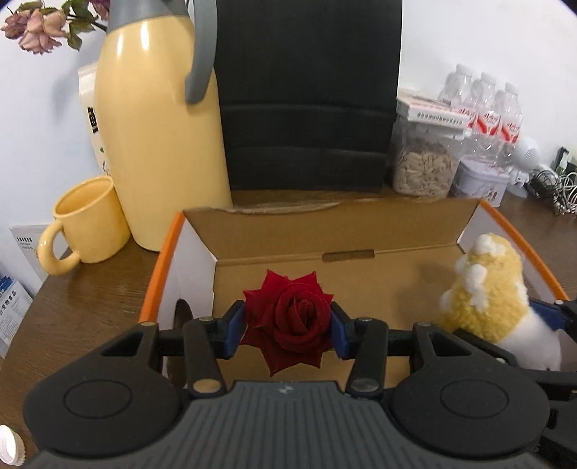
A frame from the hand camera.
The depth of the cardboard box at (361, 223) is 0.259 metres.
Measured from the camera, the spot at pixel (199, 327) is 0.096 metres away.
From the camera's viewpoint, the closer of the spot at pixel (239, 292) and the spot at pixel (370, 331) is the spot at pixel (370, 331).
The z-distance from the camera to the spot at pixel (272, 40) is 0.276 metres.
